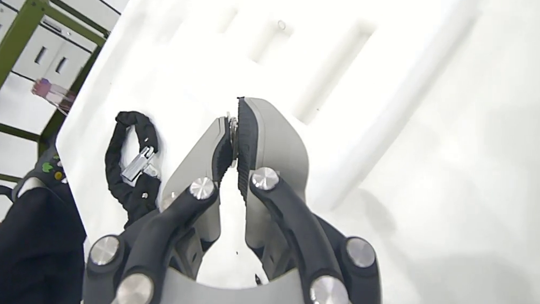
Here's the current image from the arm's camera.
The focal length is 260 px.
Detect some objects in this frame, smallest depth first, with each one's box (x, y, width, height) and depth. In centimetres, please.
- white drawer cabinet: [12, 27, 52, 52]; 157.3 cm
- white drawer cabinet: [44, 41, 47, 47]; 168.7 cm

